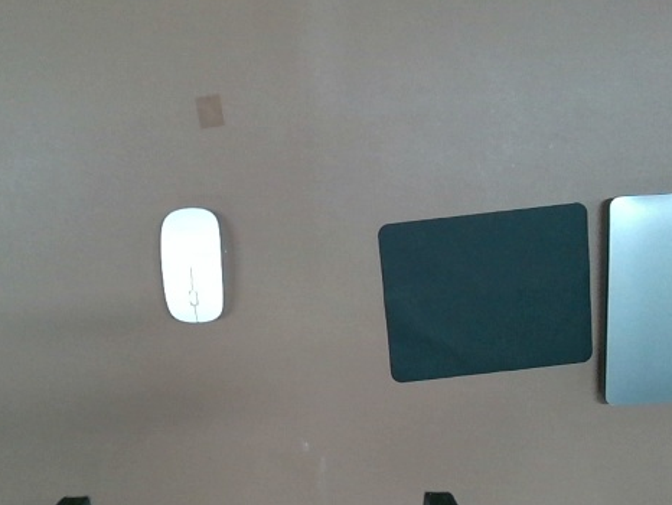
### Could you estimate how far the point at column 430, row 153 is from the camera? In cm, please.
55.5 cm

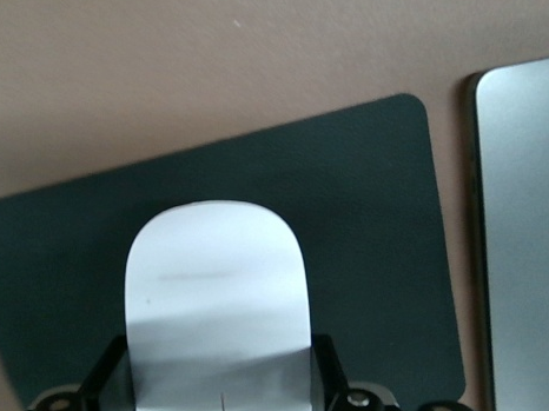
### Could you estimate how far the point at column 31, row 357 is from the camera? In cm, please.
20.0 cm

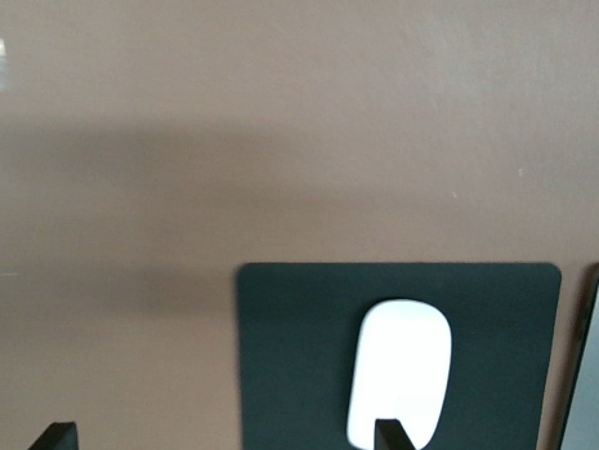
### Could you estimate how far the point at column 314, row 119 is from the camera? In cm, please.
29.7 cm

